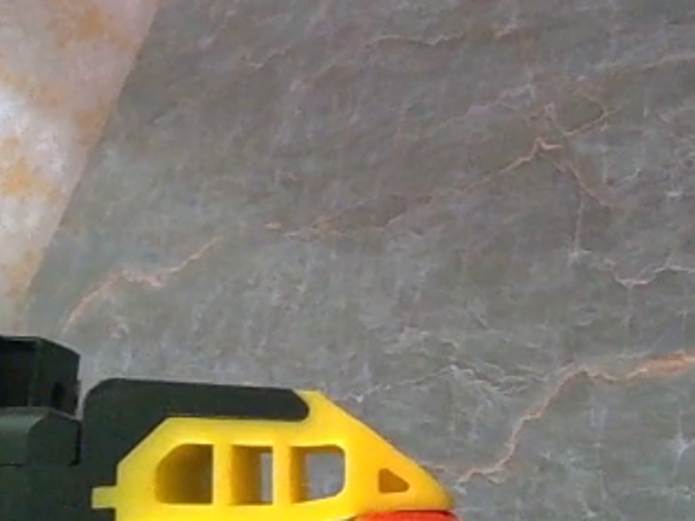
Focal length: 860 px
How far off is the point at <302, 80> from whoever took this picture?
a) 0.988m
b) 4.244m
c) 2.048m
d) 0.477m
d

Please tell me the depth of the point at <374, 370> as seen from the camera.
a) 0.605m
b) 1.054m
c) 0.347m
c

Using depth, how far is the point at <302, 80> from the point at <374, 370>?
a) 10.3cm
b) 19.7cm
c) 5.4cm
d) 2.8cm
b

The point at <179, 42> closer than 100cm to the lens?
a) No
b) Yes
b

